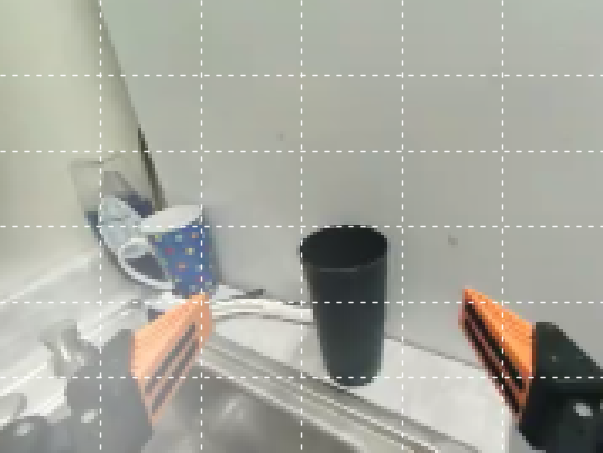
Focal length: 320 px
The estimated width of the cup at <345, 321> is 7.6cm.
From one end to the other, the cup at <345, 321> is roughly 18.7cm.
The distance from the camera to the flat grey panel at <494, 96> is 25.5cm.
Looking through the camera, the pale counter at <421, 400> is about 34.8cm away.
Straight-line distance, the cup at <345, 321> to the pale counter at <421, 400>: 13.2cm.
